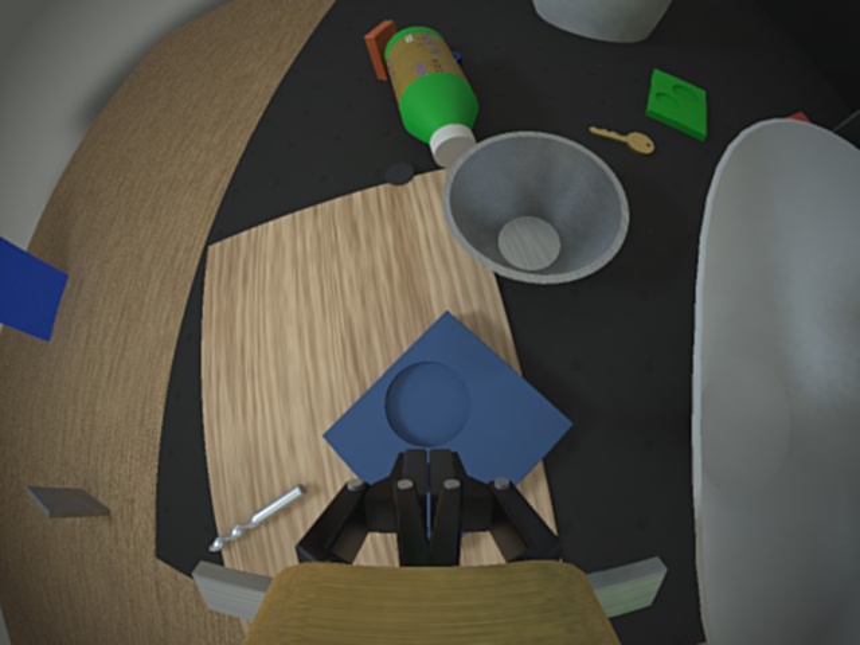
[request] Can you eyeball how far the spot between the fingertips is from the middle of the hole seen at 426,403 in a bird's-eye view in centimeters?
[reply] 3
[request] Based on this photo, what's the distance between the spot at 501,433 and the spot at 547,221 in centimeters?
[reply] 14
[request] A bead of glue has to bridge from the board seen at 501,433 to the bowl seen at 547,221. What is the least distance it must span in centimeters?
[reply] 3
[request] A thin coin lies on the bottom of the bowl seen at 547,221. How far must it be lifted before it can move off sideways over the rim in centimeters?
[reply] 5
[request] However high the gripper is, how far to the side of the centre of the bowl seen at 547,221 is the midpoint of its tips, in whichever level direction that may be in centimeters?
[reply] 14
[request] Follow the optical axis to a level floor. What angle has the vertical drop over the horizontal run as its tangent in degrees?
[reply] 70
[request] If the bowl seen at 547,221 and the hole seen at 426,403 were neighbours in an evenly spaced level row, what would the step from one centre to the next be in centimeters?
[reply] 12
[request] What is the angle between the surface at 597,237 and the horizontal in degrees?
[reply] 62
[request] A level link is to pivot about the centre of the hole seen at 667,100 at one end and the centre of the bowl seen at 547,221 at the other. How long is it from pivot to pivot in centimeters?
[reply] 23
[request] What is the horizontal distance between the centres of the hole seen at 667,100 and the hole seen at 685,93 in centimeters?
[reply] 3
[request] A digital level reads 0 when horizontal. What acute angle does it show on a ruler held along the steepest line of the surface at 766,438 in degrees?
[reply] 0
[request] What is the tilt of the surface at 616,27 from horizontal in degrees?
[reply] 74
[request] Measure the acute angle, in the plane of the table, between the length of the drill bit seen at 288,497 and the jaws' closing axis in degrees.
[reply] 36
